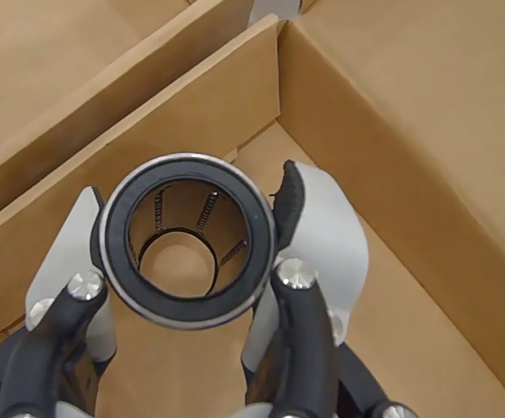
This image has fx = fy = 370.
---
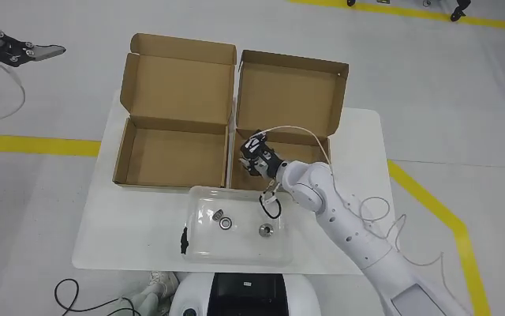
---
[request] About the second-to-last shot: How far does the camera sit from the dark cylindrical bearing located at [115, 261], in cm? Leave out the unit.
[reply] 9.4
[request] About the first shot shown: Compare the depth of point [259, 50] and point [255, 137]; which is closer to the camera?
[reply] point [259, 50]
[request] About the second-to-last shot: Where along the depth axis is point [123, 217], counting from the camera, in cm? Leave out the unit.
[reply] 9.8
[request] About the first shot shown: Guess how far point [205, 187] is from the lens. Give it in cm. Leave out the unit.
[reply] 10.7
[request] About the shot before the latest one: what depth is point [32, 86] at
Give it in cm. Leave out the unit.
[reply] 20.3
